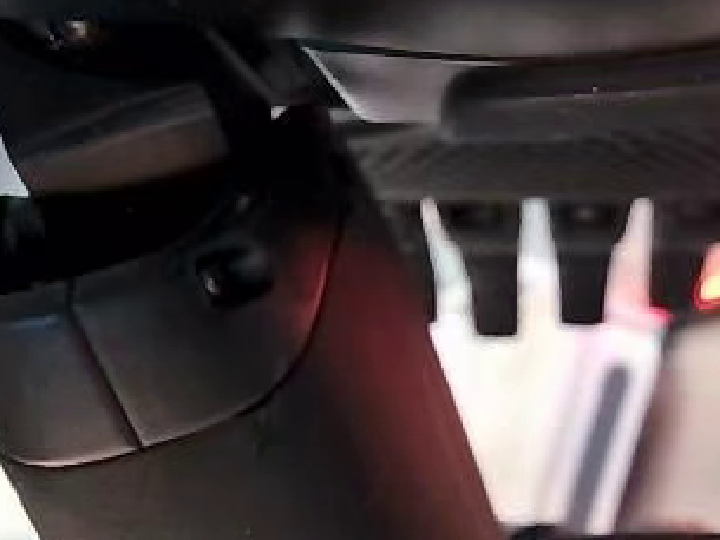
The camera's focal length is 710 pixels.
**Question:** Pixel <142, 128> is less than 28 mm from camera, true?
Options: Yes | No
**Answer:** No

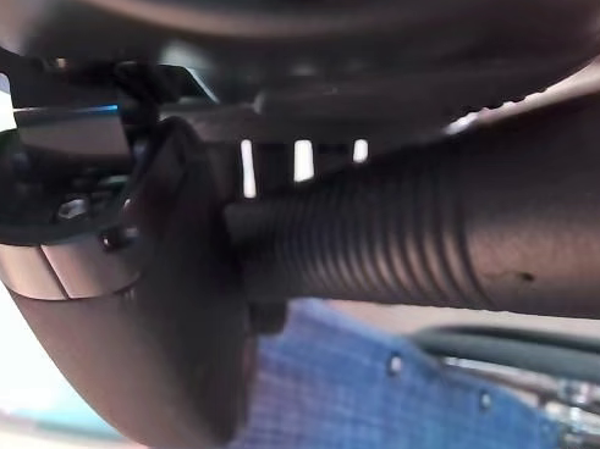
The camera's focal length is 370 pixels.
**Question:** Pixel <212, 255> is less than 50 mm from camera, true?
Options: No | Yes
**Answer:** No

